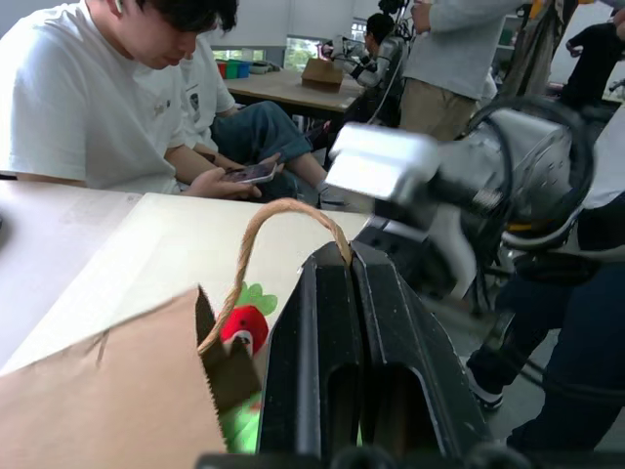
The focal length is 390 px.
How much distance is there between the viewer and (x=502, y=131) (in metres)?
0.241

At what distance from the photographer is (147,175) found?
846 millimetres

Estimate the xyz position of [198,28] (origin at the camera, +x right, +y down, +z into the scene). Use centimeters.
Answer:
(-19.2, -35.1, 64.2)

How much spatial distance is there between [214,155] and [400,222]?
0.920 metres

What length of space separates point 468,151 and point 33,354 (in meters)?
0.373

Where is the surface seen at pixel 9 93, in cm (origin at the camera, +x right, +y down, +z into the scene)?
(-46.0, -21.8, 57.5)

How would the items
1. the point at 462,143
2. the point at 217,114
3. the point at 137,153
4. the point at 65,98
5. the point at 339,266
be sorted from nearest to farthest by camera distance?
the point at 339,266 < the point at 462,143 < the point at 65,98 < the point at 137,153 < the point at 217,114

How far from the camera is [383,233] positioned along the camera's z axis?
0.671ft

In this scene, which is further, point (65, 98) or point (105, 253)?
point (65, 98)

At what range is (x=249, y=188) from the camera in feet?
2.774

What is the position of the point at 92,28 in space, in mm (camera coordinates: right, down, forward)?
(-382, -362, 658)

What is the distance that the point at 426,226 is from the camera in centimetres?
20.5

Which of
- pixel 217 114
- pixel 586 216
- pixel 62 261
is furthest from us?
pixel 217 114

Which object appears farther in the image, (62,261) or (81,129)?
(81,129)

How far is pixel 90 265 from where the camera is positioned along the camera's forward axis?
440mm

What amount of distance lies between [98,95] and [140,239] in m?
0.349

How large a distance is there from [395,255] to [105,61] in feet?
2.351

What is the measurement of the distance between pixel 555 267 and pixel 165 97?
80.0 cm

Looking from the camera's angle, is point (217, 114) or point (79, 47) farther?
point (217, 114)

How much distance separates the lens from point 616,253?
28.4 centimetres

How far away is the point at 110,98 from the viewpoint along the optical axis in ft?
2.294

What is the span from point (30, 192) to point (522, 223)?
64.7 centimetres

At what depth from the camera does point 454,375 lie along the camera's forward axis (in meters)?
0.062
